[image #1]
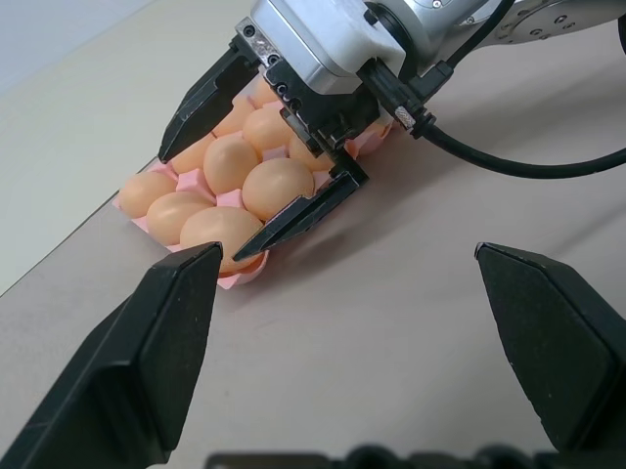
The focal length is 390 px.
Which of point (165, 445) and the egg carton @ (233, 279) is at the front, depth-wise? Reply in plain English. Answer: Should be point (165, 445).
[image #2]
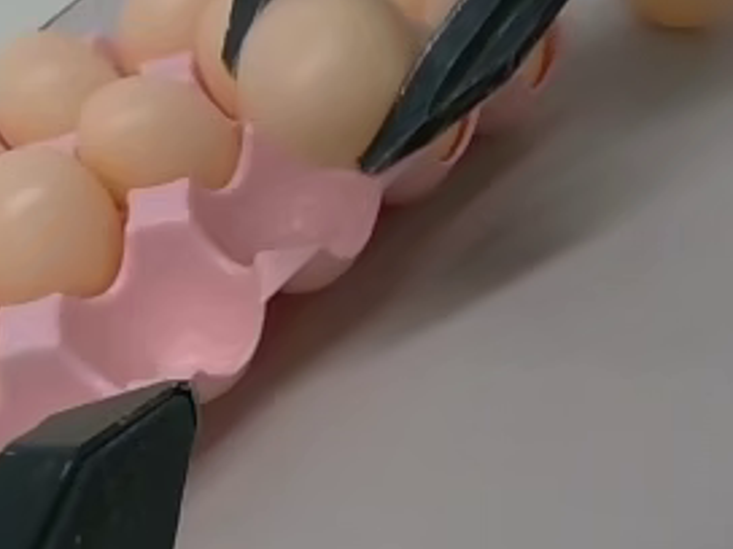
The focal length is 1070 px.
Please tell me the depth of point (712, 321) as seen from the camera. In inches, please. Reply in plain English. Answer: 10.2 inches, roughly.
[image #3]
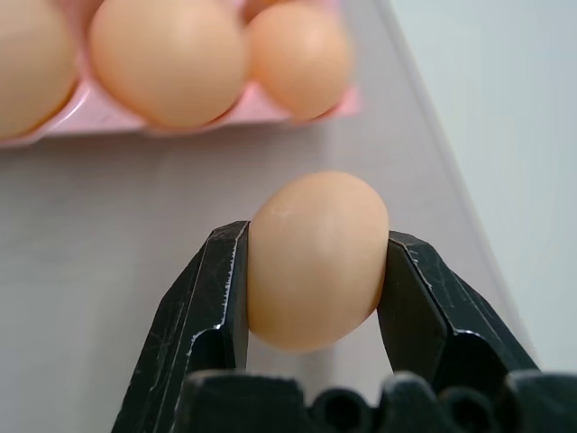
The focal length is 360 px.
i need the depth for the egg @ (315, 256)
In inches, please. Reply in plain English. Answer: The egg @ (315, 256) sits about 3.1 inches away.
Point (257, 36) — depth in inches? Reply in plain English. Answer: 4.5 inches from the camera.
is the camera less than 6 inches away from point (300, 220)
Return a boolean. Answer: True
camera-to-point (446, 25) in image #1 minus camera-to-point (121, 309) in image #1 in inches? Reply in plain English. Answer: Point (446, 25) in image #1 is 4.1 inches farther back.
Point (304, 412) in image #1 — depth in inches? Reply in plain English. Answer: Its depth is about 7.3 inches.
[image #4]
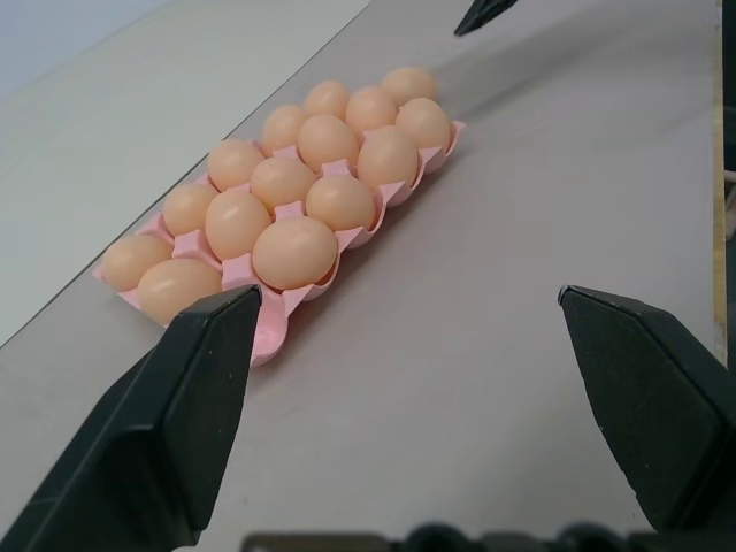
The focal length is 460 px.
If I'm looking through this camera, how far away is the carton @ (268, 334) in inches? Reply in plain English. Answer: About 9.3 inches.
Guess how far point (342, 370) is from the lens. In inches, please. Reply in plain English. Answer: 9.0 inches, roughly.
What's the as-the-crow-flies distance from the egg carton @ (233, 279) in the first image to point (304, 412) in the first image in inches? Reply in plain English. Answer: roughly 3.4 inches
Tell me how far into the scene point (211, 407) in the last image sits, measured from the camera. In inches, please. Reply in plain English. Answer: Depth: 2.8 inches.
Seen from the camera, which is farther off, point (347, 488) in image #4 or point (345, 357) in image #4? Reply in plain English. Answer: Probably point (345, 357) in image #4.
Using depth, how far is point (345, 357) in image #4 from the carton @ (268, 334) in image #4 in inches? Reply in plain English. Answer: I'd say 1.7 inches.
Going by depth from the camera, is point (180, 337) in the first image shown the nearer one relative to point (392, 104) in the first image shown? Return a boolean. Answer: True
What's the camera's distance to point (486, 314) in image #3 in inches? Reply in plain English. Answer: 2.5 inches.
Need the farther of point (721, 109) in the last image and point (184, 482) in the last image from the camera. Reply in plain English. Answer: Point (721, 109) in the last image is deeper.
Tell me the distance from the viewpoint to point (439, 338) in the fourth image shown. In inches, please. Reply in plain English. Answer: Its depth is about 9.1 inches.
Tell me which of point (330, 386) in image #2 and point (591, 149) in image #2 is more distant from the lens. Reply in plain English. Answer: Point (591, 149) in image #2.
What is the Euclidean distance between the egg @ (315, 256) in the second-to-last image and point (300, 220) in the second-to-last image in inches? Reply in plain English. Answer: Roughly 0.4 inches.
